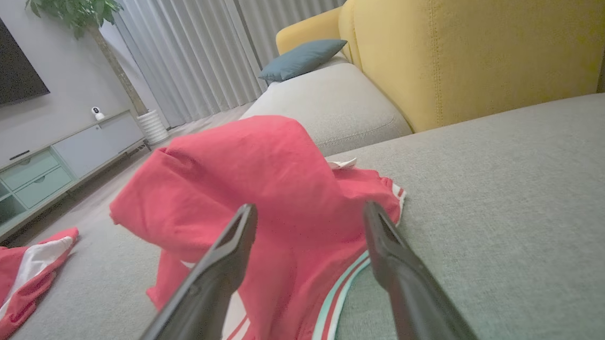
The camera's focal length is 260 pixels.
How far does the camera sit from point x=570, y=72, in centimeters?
Approximately 43.3 centimeters.
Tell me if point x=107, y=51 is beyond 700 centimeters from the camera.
No.
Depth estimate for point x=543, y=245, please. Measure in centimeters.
Approximately 16.4 centimeters.
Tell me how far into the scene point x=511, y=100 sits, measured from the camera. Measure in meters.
Approximately 0.458 meters.
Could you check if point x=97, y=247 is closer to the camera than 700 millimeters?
Yes.
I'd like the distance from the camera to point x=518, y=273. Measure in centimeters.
Approximately 15.4 centimeters.
